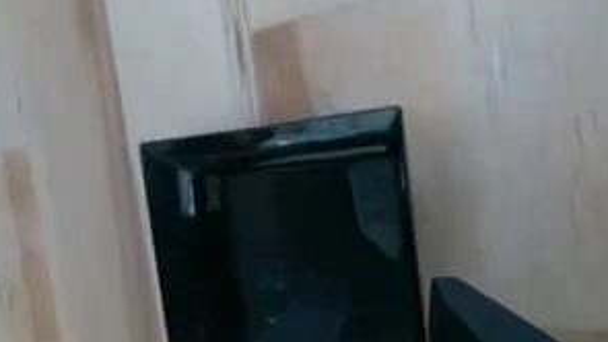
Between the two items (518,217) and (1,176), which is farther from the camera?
(1,176)

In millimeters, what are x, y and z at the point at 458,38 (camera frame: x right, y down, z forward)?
(26, -22, 112)

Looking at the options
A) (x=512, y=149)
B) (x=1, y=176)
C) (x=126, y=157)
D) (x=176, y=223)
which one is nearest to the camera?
(x=512, y=149)

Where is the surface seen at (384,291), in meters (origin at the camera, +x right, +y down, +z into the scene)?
(0.015, 0.022, 0.118)

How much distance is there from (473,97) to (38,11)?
0.397ft

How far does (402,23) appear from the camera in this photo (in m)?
0.118

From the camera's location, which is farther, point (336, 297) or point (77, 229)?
point (77, 229)

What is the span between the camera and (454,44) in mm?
113

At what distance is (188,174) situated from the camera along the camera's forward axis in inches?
5.45

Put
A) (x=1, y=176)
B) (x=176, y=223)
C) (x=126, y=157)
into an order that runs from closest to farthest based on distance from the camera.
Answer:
(x=176, y=223) < (x=126, y=157) < (x=1, y=176)

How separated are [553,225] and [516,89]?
0.023 metres

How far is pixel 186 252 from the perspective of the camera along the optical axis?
140mm

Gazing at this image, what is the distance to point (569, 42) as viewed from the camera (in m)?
0.102

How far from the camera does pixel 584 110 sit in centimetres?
10.1

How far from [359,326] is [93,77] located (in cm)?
9.2

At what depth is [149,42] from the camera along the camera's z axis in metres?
0.155

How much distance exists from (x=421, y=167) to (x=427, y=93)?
0.043ft

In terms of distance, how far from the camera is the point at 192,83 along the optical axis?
149 mm

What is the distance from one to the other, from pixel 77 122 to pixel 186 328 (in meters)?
0.065

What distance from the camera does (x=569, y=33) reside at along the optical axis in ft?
0.333

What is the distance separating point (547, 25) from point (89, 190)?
120mm

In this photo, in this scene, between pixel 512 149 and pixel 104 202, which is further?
pixel 104 202

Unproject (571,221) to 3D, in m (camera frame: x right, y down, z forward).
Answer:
(0.043, 0.008, 0.104)
